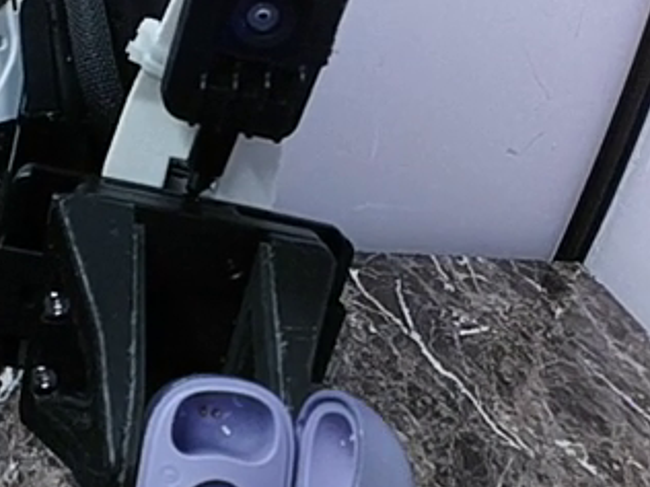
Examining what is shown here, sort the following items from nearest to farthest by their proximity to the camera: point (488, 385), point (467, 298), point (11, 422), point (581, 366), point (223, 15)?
point (223, 15) < point (11, 422) < point (488, 385) < point (581, 366) < point (467, 298)

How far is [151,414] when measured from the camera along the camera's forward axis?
0.115m

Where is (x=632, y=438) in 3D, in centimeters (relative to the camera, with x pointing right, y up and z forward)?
(27.5, -16.7, 56.8)

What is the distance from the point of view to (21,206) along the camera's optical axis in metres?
0.177

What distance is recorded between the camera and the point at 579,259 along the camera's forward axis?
0.902 meters

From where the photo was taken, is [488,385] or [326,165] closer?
[488,385]

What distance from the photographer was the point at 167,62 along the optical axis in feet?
0.550

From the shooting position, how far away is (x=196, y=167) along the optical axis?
0.626ft

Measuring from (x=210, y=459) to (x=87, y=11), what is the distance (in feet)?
0.568

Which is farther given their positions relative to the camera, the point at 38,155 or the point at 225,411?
the point at 38,155

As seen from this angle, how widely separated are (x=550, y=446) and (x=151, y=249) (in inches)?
17.82

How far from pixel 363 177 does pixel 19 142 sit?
0.524m

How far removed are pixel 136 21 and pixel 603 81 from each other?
0.719 m

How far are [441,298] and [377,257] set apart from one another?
0.081 metres

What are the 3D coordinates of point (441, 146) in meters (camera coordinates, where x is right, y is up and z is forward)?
(0.130, 0.107, 0.775)

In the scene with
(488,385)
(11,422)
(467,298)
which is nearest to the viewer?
(11,422)

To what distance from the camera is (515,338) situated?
662mm

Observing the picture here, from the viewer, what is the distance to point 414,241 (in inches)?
32.82

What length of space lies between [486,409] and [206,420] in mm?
471

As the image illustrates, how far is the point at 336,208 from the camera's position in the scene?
30.31 inches

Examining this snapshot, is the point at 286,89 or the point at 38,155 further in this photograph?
the point at 38,155

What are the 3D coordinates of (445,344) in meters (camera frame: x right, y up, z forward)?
(0.108, -0.089, 0.622)

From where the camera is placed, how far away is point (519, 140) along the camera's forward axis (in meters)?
0.809
